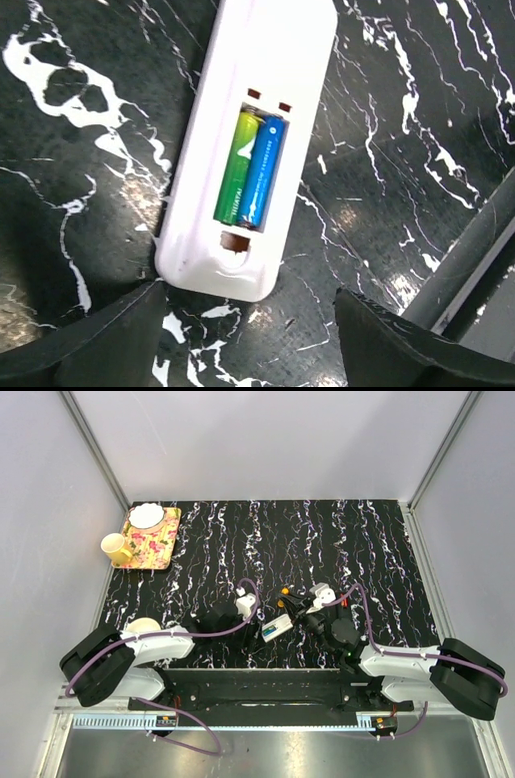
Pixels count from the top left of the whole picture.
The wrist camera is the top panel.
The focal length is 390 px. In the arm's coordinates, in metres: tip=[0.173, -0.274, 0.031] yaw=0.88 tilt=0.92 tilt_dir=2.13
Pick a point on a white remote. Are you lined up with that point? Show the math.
White remote: at (257, 108)
Spot straight below the gripper: (239, 291)
Error right in the picture: about 0.002 m
Error up in the picture: about 0.071 m
Picture right, in the arm's axes = (cos(yaw), sin(yaw)) = (cos(0.88), sin(0.88)) = (0.637, 0.771)
Picture up, in the arm's axes = (-sin(yaw), cos(yaw)) = (-0.771, 0.637)
Move = error right * picture right + error up * picture up = 0.002 * (0.637, 0.771) + 0.071 * (-0.771, 0.637) = (-0.053, 0.047) m
New position = tip + move = (0.173, -0.274) + (-0.053, 0.047) = (0.120, -0.227) m
Distance to move = sqrt((-0.053)^2 + 0.047^2) = 0.071 m
Lined up (within 0.02 m)? 0.071 >= 0.02, so no
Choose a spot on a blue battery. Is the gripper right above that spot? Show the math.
Blue battery: at (261, 170)
Spot straight below the gripper: (239, 291)
Error right in the picture: about 0.006 m
Error up in the picture: about 0.048 m
Picture right, in the arm's axes = (cos(yaw), sin(yaw)) = (cos(0.88), sin(0.88)) = (0.637, 0.771)
Picture up, in the arm's axes = (-sin(yaw), cos(yaw)) = (-0.771, 0.637)
Move = error right * picture right + error up * picture up = 0.006 * (0.637, 0.771) + 0.048 * (-0.771, 0.637) = (-0.033, 0.035) m
New position = tip + move = (0.173, -0.274) + (-0.033, 0.035) = (0.140, -0.239) m
Distance to move = sqrt((-0.033)^2 + 0.035^2) = 0.048 m
Lined up (within 0.02 m)? 0.048 >= 0.02, so no
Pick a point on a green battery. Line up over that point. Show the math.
Green battery: at (237, 164)
Spot straight below the gripper: (239, 291)
Error right in the picture: about -0.004 m
Error up in the picture: about 0.049 m
Picture right, in the arm's axes = (cos(yaw), sin(yaw)) = (cos(0.88), sin(0.88)) = (0.637, 0.771)
Picture up, in the arm's axes = (-sin(yaw), cos(yaw)) = (-0.771, 0.637)
Move = error right * picture right + error up * picture up = -0.004 * (0.637, 0.771) + 0.049 * (-0.771, 0.637) = (-0.040, 0.028) m
New position = tip + move = (0.173, -0.274) + (-0.040, 0.028) = (0.133, -0.246) m
Distance to move = sqrt((-0.040)^2 + 0.028^2) = 0.049 m
Lined up before the move (within 0.02 m)? 0.049 >= 0.02, so no
